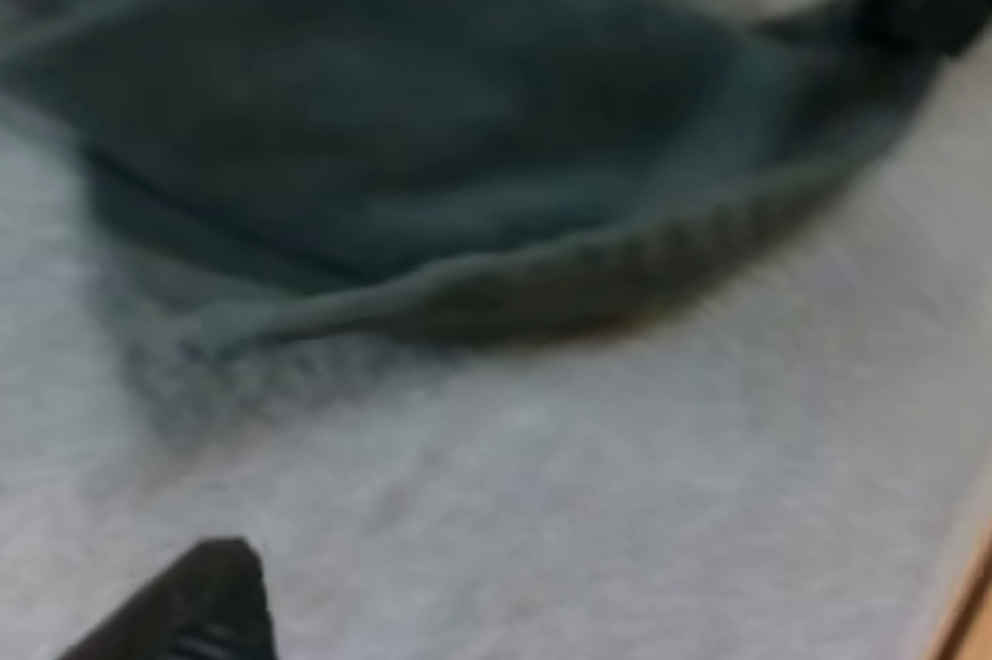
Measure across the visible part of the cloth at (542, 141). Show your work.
True span ≈ 25.5 cm
Opposite edges: (28, 102), (861, 166)
Span in pixels = √((861 - 28)² + (166 - 102)²) = 835 px
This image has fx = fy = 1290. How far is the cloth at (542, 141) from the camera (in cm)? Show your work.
Depth = focal length · true span / span in pixels = 1290 · 25.5 / 835 = 39.4 cm
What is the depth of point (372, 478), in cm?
34.7
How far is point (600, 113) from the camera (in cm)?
40.5
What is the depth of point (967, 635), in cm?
35.3
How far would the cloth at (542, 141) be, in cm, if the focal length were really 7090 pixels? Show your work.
Depth = focal length · true span / span in pixels = 7090 · 25.5 / 835 = 216.5 cm
